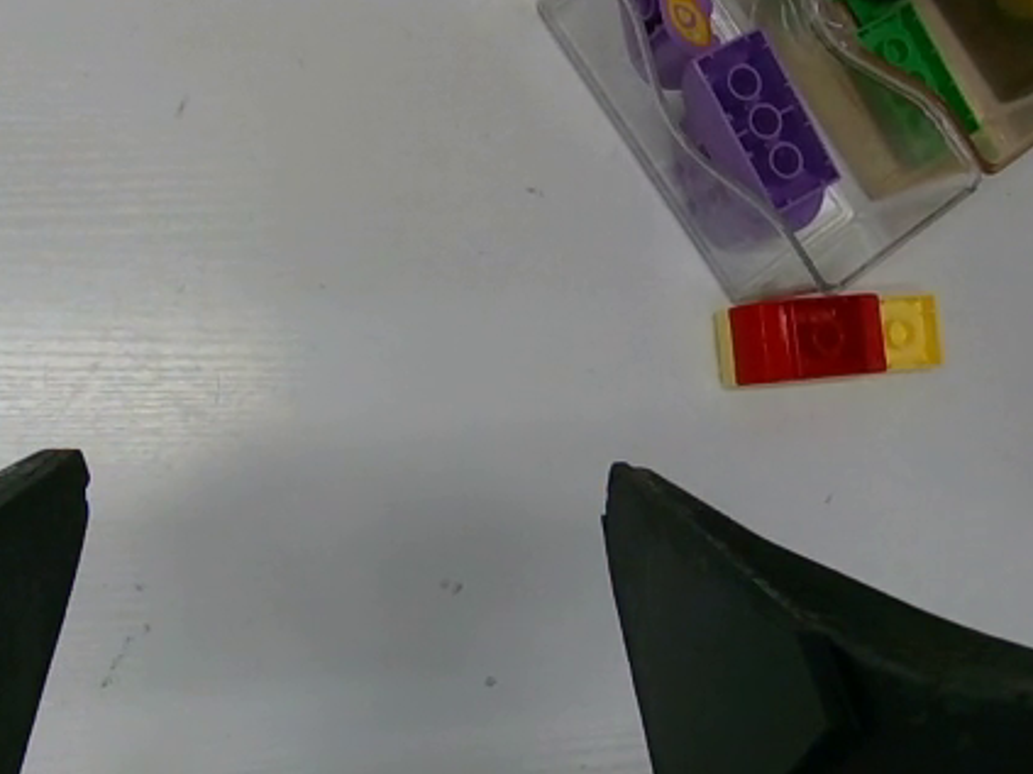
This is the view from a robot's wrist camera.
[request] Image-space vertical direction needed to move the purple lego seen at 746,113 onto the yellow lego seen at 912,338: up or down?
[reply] down
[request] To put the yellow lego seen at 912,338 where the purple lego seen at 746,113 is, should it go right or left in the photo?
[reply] left
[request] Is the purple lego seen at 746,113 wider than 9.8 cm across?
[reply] no
